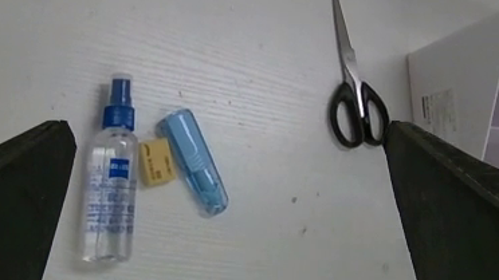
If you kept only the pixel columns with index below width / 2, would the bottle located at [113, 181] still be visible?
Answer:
yes
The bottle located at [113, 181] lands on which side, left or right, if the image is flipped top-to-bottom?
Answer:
left
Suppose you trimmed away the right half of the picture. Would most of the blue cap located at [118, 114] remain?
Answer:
yes
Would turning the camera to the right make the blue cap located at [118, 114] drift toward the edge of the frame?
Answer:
yes
